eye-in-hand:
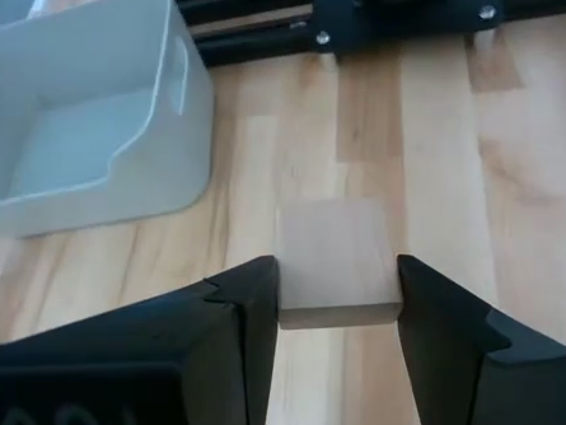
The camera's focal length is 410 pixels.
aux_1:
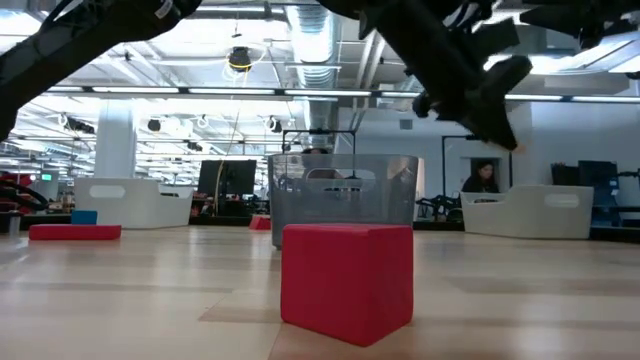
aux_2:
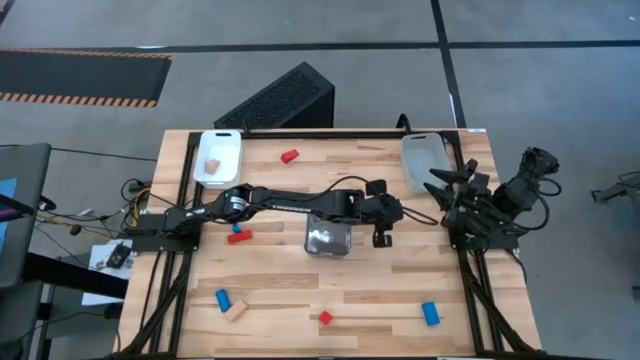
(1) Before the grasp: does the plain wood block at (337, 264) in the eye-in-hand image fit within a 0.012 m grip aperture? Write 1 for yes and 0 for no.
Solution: 0
